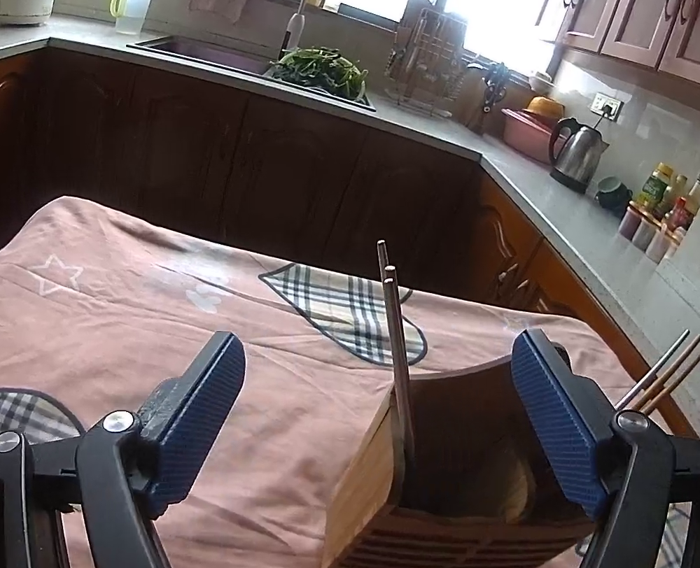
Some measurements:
The distance from the camera to the spot at pixel (x=20, y=315) comes out to 29.8 centimeters.
Measured point to point, the spot at pixel (x=402, y=112) and the spot at pixel (x=131, y=43) are 93.8 centimeters apart.
The spot at pixel (x=355, y=448) has a depth from the camera of 33.1 centimeters.
